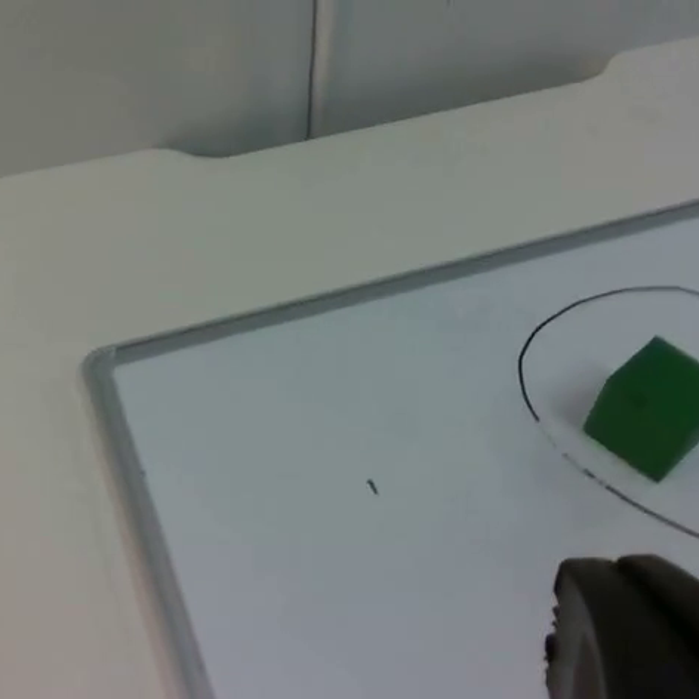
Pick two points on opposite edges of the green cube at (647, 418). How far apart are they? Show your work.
Real size ≈ 6.7 cm
Edges: (620, 458), (690, 356)
Size in the image = sqrt((690 - 620)^2 + (458 - 356)^2) = 124 px
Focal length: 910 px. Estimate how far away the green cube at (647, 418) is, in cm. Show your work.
Distance = focal length * real size / size in the image = 910 * 6.7 / 124 = 49.2 cm
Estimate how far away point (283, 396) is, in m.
0.55
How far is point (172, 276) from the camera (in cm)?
61.8
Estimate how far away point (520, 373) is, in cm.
56.0
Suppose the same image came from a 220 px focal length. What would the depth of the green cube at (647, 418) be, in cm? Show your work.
Distance = focal length * real size / size in the image = 220 * 6.7 / 124 = 11.9 cm
